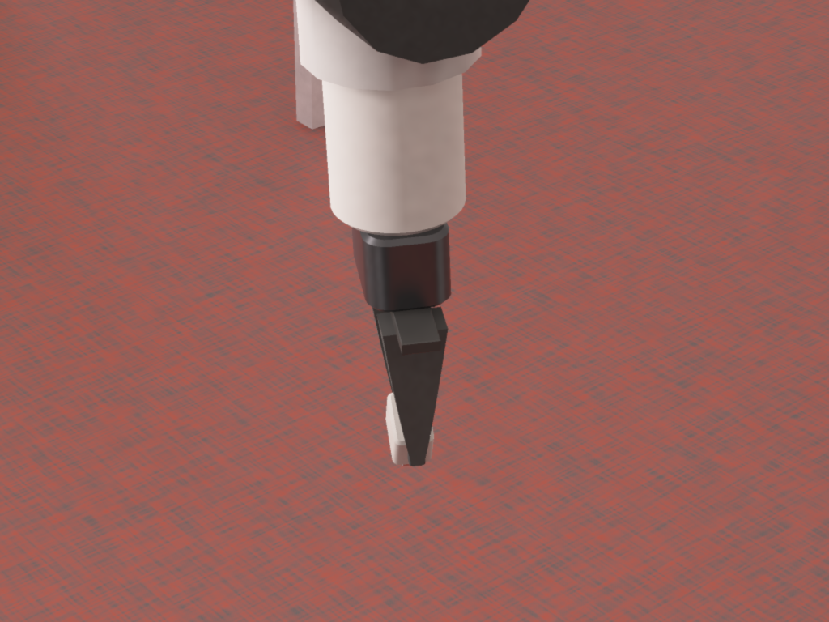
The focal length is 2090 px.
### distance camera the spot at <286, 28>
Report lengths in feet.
12.4ft

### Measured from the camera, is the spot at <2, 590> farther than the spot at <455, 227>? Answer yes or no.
no

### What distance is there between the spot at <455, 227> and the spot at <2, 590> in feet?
3.4ft

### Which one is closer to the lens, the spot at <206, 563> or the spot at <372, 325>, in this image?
the spot at <206, 563>

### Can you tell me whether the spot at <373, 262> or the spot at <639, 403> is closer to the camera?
the spot at <373, 262>

